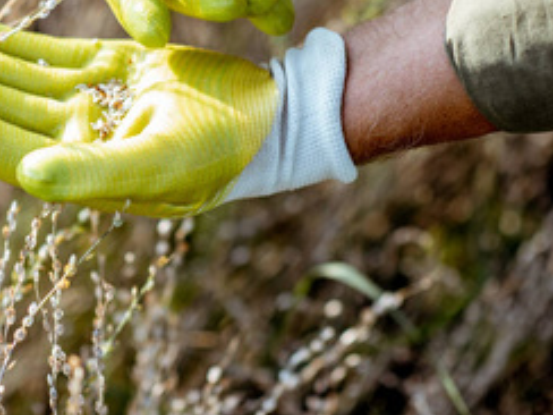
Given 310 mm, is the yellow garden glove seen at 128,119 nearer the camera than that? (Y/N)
N
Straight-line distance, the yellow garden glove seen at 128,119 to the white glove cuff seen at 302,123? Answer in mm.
88 mm
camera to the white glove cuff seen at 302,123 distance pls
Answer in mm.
680 mm
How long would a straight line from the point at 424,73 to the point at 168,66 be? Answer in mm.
127 mm
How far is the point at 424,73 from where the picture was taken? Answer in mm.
665 mm
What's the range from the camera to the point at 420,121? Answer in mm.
670 mm
